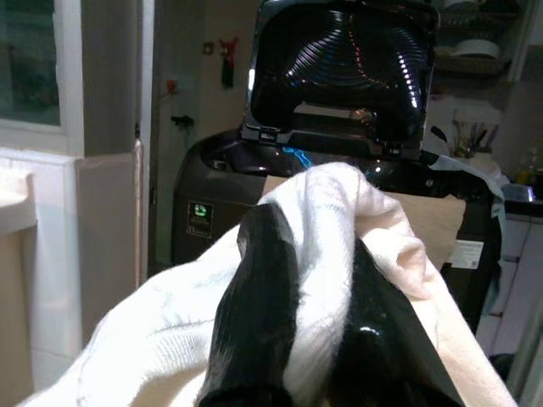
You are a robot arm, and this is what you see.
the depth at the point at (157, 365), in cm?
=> That's 7.4 cm.
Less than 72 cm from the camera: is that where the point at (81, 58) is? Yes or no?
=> yes
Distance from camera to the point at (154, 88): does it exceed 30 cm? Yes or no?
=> yes
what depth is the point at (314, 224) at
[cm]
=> It's 6.9 cm away.
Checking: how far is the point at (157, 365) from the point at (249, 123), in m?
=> Somewhere around 0.844 m.
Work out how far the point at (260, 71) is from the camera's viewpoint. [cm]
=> Around 88.4 cm.
